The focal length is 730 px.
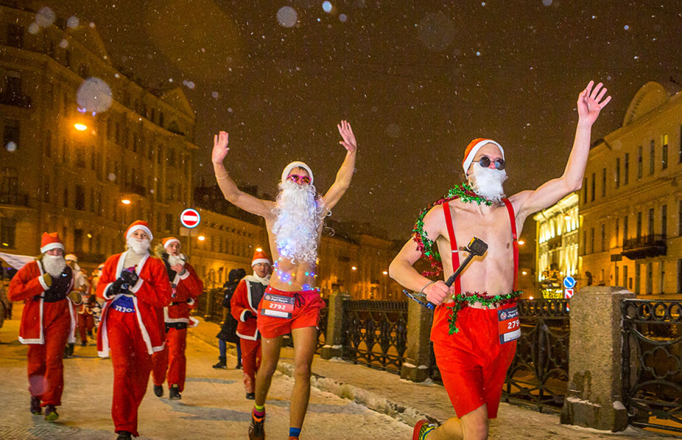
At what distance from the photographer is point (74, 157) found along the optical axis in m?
50.4

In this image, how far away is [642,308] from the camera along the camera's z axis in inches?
244

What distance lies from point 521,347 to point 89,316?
11208 millimetres

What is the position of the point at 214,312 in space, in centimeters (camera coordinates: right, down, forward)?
(-442, 324, 2544)

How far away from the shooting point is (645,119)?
46.1 m

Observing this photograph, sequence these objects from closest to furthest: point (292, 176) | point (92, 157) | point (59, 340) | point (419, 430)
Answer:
point (419, 430) < point (292, 176) < point (59, 340) < point (92, 157)

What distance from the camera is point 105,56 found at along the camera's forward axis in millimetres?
55719

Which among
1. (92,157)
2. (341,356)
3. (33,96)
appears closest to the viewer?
(341,356)

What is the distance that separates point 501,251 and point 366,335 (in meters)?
7.97

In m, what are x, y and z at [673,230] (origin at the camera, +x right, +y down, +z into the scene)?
(19.31, 0.58, 42.34)

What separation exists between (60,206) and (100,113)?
9.41 meters

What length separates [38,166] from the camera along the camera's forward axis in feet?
146

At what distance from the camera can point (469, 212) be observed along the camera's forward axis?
155 inches

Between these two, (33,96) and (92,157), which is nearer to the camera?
(33,96)

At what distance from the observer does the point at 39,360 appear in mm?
6957

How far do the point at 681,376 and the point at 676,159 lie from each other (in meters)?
39.1

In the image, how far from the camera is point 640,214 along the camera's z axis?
4738 cm

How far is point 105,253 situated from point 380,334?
48000 millimetres

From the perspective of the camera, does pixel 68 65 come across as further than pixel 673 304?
Yes

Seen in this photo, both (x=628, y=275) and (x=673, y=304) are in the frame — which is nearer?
(x=673, y=304)

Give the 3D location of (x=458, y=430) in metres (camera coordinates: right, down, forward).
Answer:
(0.60, 1.08, 3.74)

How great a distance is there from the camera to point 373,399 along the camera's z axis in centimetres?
809

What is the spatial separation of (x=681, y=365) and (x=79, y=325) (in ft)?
40.1
